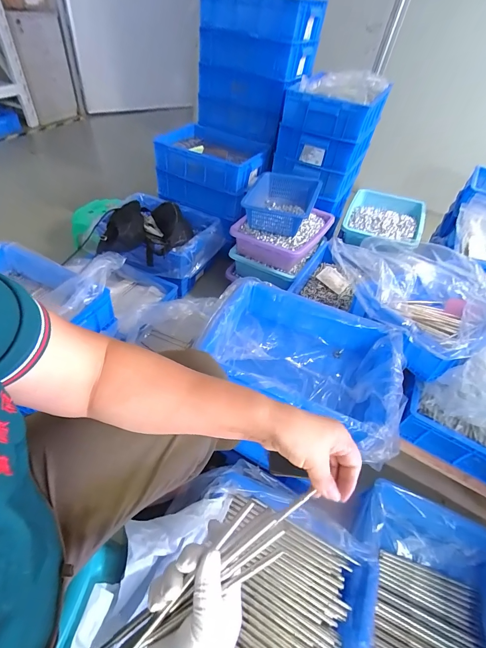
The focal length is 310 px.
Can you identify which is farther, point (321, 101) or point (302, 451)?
point (321, 101)

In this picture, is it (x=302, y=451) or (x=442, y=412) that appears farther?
(x=442, y=412)

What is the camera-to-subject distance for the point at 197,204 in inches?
51.31

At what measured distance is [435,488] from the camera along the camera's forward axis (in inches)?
32.87

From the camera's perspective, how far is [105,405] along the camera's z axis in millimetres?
315

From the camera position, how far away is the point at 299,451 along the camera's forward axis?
303mm

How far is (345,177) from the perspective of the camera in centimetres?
121.7

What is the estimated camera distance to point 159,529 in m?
0.501

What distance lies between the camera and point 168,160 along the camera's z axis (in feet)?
4.142

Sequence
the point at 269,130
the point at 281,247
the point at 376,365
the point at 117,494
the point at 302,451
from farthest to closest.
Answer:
1. the point at 269,130
2. the point at 281,247
3. the point at 376,365
4. the point at 117,494
5. the point at 302,451

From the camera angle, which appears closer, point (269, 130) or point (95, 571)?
point (95, 571)

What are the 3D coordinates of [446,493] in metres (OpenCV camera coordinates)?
(0.532, 0.450, 0.825)

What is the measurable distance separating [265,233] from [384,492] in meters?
0.855

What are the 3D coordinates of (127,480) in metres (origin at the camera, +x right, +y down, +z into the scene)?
(-0.145, 0.195, 0.362)

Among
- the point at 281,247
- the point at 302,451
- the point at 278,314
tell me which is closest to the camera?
the point at 302,451

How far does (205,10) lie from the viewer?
3.853 ft

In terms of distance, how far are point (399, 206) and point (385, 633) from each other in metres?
1.405

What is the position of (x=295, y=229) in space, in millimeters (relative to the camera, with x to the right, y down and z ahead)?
(170, -313, 1065)

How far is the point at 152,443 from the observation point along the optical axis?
365mm

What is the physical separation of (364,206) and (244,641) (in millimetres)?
1444

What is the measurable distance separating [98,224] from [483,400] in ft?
4.270

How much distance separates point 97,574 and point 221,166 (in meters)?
1.229

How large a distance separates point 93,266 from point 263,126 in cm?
90.7
